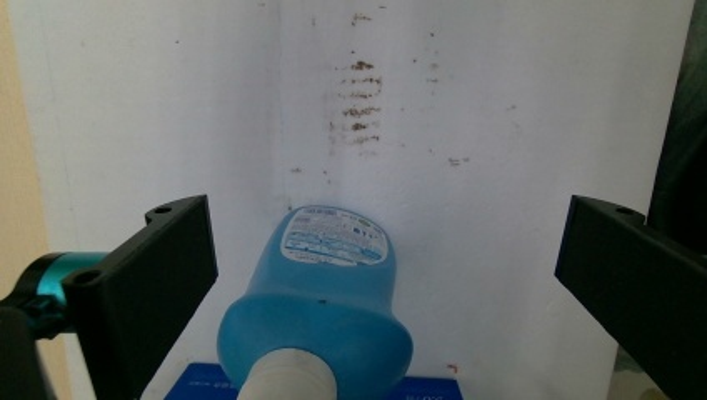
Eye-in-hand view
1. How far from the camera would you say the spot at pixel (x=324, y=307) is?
Somewhere near 5.6 inches.
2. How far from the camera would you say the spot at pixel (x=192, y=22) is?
Somewhere near 10.6 inches.
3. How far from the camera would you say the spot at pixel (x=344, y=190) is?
Somewhere near 11.6 inches.
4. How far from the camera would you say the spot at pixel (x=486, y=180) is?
Somewhere near 11.5 inches.
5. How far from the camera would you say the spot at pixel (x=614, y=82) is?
Somewhere near 10.7 inches.
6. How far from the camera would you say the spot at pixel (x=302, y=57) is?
Somewhere near 10.8 inches.
